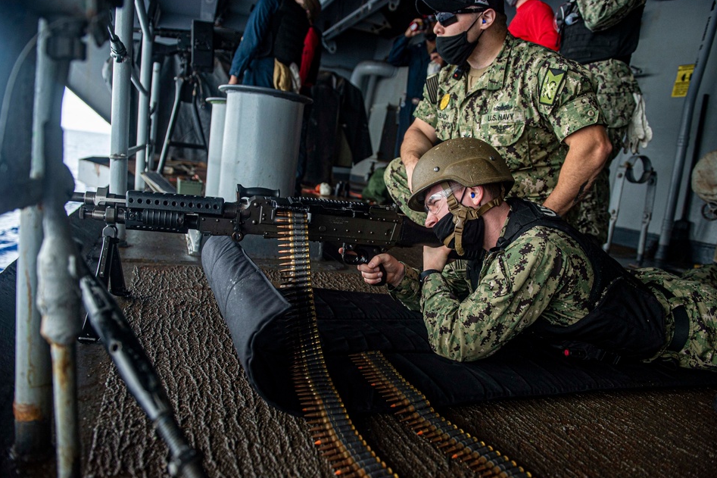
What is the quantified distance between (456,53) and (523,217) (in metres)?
1.42

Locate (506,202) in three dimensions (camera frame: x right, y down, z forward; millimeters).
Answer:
(593, -146, 2046)

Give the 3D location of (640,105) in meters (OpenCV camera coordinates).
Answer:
(2.14, -1.01, 3.85)

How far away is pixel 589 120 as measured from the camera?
2.64 meters

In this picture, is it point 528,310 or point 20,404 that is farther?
point 528,310

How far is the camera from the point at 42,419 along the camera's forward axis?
1.17 metres

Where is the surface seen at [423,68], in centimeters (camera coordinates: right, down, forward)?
(105, -276, 826)

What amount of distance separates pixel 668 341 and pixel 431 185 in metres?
1.21

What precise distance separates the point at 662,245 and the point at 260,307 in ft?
17.1

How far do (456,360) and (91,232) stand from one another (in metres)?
2.94

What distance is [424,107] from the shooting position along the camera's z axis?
11.5 ft

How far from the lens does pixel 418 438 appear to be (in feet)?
5.15

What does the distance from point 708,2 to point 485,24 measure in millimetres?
3850

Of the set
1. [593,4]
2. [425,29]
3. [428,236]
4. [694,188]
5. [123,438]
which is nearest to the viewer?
[123,438]

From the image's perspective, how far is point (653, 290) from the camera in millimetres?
2172

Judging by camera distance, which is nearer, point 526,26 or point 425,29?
point 526,26

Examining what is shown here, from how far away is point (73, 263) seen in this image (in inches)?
37.7

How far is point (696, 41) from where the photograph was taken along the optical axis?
527cm

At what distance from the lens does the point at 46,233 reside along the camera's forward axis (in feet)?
3.16

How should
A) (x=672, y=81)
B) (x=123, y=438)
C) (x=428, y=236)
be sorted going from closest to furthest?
1. (x=123, y=438)
2. (x=428, y=236)
3. (x=672, y=81)

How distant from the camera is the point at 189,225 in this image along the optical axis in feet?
6.93

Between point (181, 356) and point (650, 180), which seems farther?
point (650, 180)

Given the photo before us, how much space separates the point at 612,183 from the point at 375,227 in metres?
4.79
